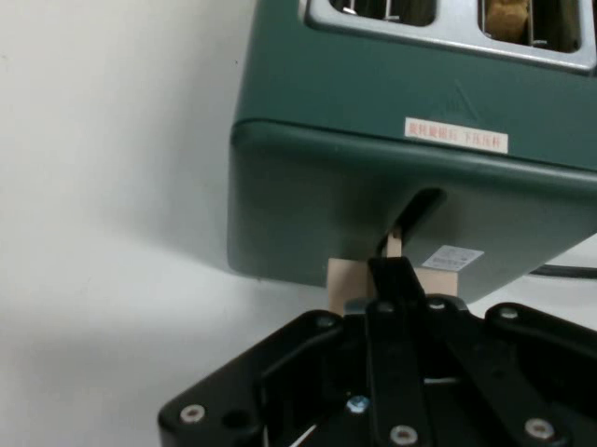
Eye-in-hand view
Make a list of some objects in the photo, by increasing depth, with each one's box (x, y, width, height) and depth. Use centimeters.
- green toaster: [228, 0, 369, 302], 16.3 cm
- bread slice: [485, 0, 44, 43], 20.5 cm

